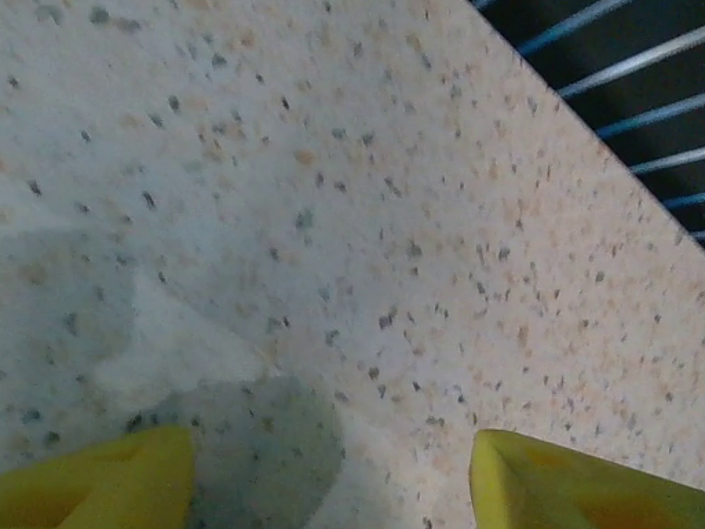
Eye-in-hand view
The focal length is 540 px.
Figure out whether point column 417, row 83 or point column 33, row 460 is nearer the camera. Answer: point column 33, row 460
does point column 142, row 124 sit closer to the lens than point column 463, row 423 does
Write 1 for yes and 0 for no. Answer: 1
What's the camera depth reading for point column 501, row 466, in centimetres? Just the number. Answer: 8.0
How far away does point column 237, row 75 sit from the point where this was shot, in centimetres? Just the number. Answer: 10.4
